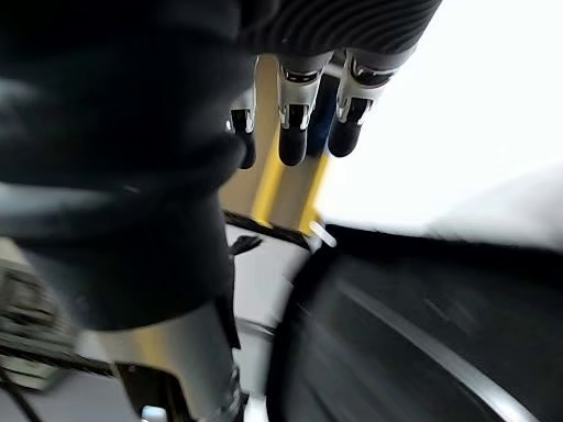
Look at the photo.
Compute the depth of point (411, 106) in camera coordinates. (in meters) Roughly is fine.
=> 0.17 m
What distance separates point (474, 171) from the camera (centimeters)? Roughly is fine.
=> 13 cm
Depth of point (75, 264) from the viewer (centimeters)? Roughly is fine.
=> 5 cm
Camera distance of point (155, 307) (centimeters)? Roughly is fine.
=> 6 cm
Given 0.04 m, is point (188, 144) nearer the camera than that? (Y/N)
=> N
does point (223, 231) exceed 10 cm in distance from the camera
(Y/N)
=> N
